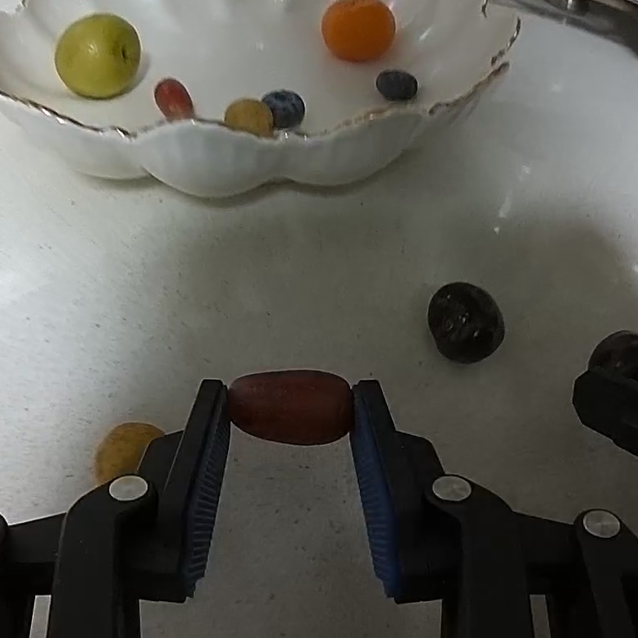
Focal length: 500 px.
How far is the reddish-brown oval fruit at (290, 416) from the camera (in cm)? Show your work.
Actual span ~ 1.7 cm
Opposite edges: (290, 371), (290, 444)
Span in pixels = 444 - 371 = 73 px
Distance = focal length * actual span / span in pixels = 500 * 1.7 / 73 = 11.6 cm
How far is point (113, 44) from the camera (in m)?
0.236
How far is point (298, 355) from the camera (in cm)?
17.7
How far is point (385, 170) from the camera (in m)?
0.240
